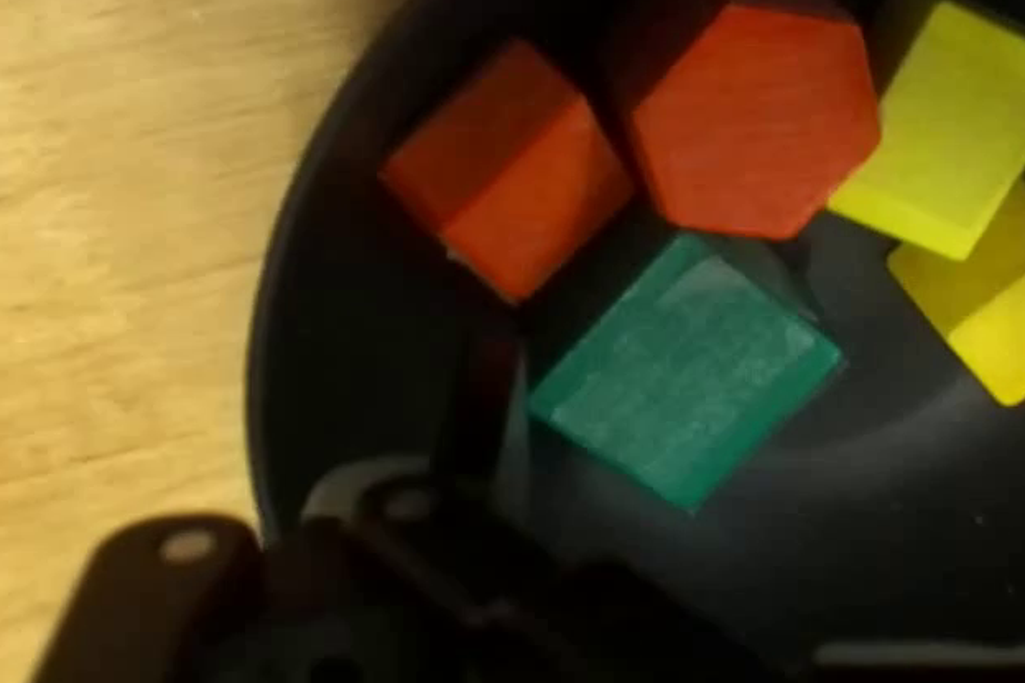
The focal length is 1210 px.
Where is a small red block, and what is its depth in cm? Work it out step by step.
Pixel: (509, 171)
Endpoints: (441, 242), (588, 100)
Size in pixels = sqrt((588 - 441)^2 + (242 - 100)^2) = 204 px
True size ≈ 2.9 cm
Distance from the camera = focal length * true size / size in pixels = 1210 * 2.9 / 204 = 17.2 cm
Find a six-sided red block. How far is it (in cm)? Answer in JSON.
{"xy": [754, 116], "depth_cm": 17.1}
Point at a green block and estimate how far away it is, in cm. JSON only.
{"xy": [688, 374], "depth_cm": 19.2}
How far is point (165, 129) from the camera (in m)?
0.196
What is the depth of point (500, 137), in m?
0.169
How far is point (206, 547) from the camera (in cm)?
10.4
